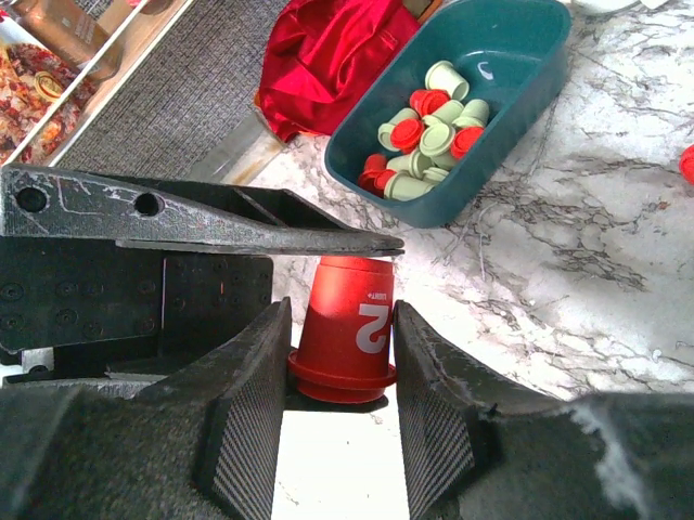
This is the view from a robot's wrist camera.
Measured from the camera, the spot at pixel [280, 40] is 610 millimeters away.
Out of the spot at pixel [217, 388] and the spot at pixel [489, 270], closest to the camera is the spot at pixel [217, 388].
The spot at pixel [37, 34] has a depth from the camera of 416 millimeters.
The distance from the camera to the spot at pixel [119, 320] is 157 millimeters.
